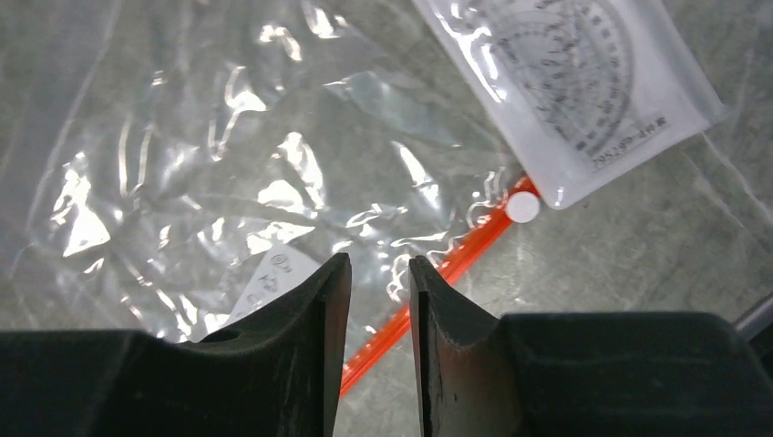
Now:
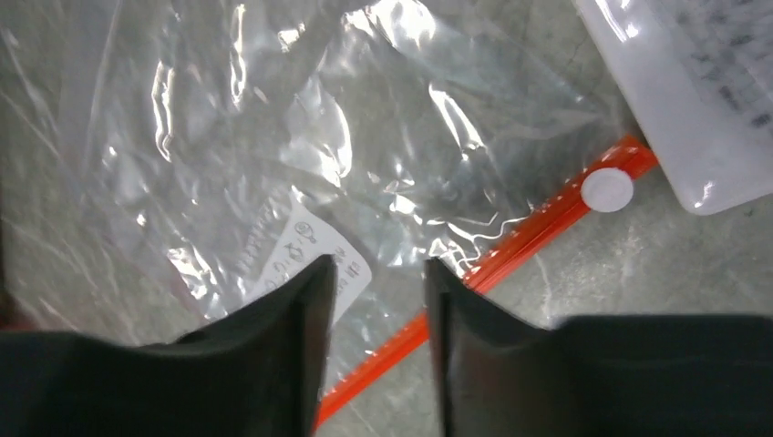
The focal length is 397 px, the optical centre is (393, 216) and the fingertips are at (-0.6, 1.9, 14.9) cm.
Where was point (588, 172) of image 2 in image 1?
[509, 196]
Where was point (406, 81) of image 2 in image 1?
[371, 134]
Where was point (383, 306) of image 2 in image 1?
[354, 322]
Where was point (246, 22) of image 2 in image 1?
[230, 87]
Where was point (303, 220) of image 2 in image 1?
[280, 253]
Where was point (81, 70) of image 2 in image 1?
[41, 123]
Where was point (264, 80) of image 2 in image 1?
[245, 134]
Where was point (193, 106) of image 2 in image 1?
[169, 157]
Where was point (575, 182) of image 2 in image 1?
[501, 204]
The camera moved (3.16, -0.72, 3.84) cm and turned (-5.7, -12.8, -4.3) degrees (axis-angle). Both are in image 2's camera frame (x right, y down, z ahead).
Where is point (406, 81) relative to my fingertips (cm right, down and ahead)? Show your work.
Match in image 1: (371, 134)
Lens distortion: small
With the camera's turn undone = (371, 134) rotated by (5.7, 12.8, 4.3) degrees = (469, 92)
Shift in x = 469 − 406 = 63 px
Pixels from centre = 469 − 393 = 76 px
Depth = (focal length × move right − pixels from centre × move ahead) ÷ shift = (397 × 3.16 − 76 × 3.84) ÷ 63 = (1254.52 − 291.84) ÷ 63 = 962.68 ÷ 63 = 15.3 cm
Right of the camera = (x − centre x) × depth ÷ focal length = (406 − 393) × 15.3 ÷ 397 = 0.5 cm
Down from the camera = (y − centre y) × depth ÷ focal length = (81 − 216) × 15.3 ÷ 397 = -5.2 cm
Offset = (right, down, depth) − fingertips = (0.5, -5.2, 15.3) − (-0.6, 1.9, 14.9) = (1.1, -7.1, 0.4) cm
Between the fingers? no
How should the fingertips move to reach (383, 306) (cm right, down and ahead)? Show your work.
Match in image 1: (354, 322)
Lens distortion: small
With the camera's turn undone = (354, 322) rotated by (5.7, 12.8, 4.3) degrees = (437, 281)
Shift in x = 437 − 383 = 54 px
Pixels from centre = 437 − 393 = 44 px
Depth = (focal length × move right − pixels from centre × move ahead) ÷ shift = (397 × 3.16 − 44 × 3.84) ÷ 54 = (1254.52 − 168.96) ÷ 54 = 1085.56 ÷ 54 = 20.1 cm
Right of the camera = (x − centre x) × depth ÷ focal length = (383 − 393) × 20.1 ÷ 397 = -0.5 cm
Down from the camera = (y − centre y) × depth ÷ focal length = (306 − 216) × 20.1 ÷ 397 = 4.6 cm
Offset = (right, down, depth) − fingertips = (-0.5, 4.6, 20.1) − (-0.6, 1.9, 14.9) = (0.1, 2.7, 5.2) cm
Between the fingers? no
